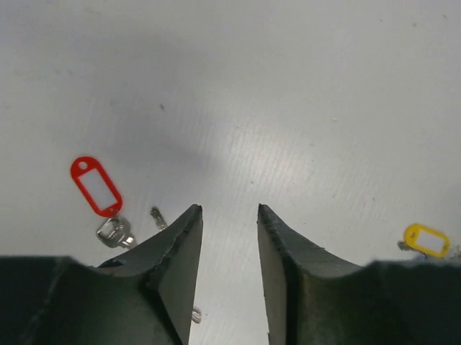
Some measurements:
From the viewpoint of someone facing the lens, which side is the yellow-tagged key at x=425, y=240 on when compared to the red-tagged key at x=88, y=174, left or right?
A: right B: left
B
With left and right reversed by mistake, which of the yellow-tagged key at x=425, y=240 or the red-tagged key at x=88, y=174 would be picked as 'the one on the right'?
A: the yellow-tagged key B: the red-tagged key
B
